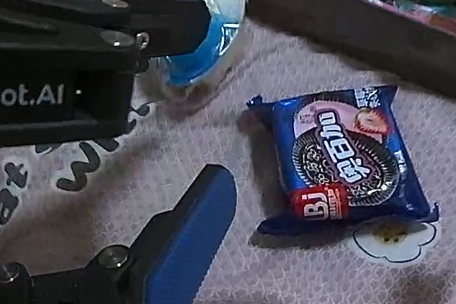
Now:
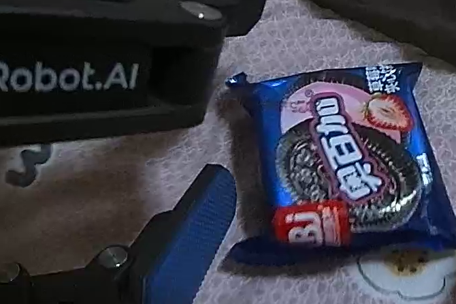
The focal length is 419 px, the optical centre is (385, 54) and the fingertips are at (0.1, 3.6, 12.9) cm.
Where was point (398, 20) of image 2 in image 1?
[377, 52]
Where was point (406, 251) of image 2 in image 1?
[391, 226]
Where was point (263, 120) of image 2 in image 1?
[280, 129]
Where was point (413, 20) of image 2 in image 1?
[389, 52]
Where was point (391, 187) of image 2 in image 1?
[377, 174]
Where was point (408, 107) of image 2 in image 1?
[387, 117]
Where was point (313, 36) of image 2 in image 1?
[311, 66]
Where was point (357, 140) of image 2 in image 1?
[350, 142]
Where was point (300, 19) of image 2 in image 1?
[299, 53]
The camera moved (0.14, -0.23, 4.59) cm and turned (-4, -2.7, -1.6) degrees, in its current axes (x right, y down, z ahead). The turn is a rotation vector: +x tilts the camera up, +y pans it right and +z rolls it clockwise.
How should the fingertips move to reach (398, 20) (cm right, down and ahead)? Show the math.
Match in image 1: (377, 52)
Lens distortion: small
With the camera's turn undone = (377, 52) rotated by (4, 2.7, 1.6) degrees = (397, 23)
Disparity in y = 23 − 20 = 3 px, too small to triangulate
Depth by eye ≈ 16.9 cm
Right of the camera = (x − centre x) × depth ÷ focal length = (398 − 385) × 16.9 ÷ 419 = 0.5 cm
Down from the camera = (y − centre y) × depth ÷ focal length = (20 − 54) × 16.9 ÷ 419 = -1.4 cm
Offset = (right, down, depth) − fingertips = (0.5, -1.4, 16.9) − (0.1, 3.6, 12.9) = (0.4, -5.0, 4.0) cm
Is that point where the fingertips would close? no
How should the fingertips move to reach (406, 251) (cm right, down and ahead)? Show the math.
Match in image 1: (391, 226)
Lens distortion: large, but it mostly cancels out here
With the camera's turn undone = (391, 226) rotated by (4, 2.7, 1.6) degrees = (406, 193)
Disparity in y = 193 − 251 = -58 px
Pixels from centre = 193 − 54 = 139 px
Depth = (focal length × move down − pixels from centre × move ahead) ÷ disparity = (419 × (-0.23) − 139 × 4.59) ÷ (-58) = (-96.37 − 638.01) ÷ (-58) = -734.38 ÷ (-58) = 12.7 cm
Right of the camera ≈ 0.7 cm
Down from the camera ≈ 6.5 cm
Offset = (right, down, depth) − fingertips = (0.7, 6.5, 12.7) − (0.1, 3.6, 12.9) = (0.6, 2.9, -0.2) cm
Is that point where the fingertips would close? no
